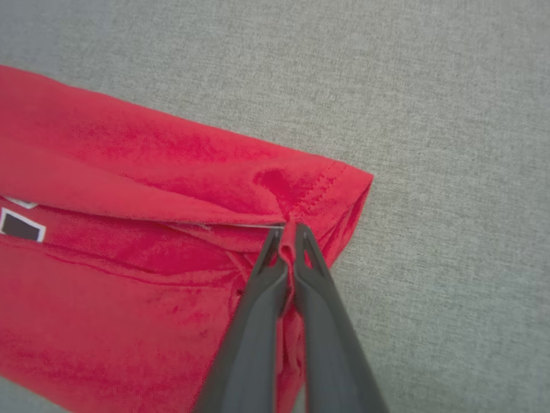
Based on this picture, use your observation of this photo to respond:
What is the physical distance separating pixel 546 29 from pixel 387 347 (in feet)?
0.660

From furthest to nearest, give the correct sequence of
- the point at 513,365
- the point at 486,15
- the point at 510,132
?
1. the point at 486,15
2. the point at 510,132
3. the point at 513,365

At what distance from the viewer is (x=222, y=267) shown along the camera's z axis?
12.7 cm

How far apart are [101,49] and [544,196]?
25.4 centimetres

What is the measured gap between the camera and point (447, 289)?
0.118 metres

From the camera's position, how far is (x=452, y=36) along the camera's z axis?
152 mm

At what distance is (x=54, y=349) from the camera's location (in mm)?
125

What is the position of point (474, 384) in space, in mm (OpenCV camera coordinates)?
(81, 72, 109)

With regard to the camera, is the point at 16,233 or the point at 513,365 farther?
the point at 16,233

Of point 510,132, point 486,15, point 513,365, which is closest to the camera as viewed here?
point 513,365

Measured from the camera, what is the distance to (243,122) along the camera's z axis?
147 mm

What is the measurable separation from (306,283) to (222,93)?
0.119m

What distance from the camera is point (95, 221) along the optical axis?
0.135m

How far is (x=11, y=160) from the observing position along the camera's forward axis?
5.78 inches

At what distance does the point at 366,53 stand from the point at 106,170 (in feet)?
0.503

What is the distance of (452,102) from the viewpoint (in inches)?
5.51

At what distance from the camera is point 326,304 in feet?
0.223

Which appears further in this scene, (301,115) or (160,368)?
(301,115)

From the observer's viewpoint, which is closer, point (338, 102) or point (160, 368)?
point (160, 368)

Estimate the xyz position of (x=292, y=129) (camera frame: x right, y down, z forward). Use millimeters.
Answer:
(9, -39, 143)

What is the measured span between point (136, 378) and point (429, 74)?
0.205 m

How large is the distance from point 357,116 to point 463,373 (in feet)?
0.405

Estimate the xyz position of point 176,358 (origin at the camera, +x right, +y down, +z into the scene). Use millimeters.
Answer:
(-42, 65, 120)
